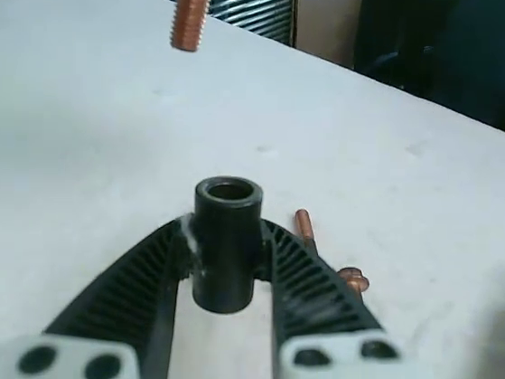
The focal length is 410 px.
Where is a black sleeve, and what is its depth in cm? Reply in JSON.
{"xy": [229, 207], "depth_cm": 11.1}
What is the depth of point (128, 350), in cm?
7.6
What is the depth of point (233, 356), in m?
0.206
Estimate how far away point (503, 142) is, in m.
0.392
